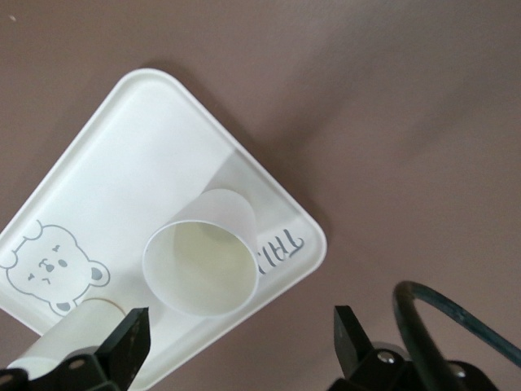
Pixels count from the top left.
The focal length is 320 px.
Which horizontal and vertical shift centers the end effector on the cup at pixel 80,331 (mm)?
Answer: 150 mm left, 73 mm down
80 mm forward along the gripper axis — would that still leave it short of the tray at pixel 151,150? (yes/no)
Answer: Yes
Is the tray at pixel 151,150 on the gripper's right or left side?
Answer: Left
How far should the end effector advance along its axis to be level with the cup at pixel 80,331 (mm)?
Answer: 107 mm
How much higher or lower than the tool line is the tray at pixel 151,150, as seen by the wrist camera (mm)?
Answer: 87 mm up
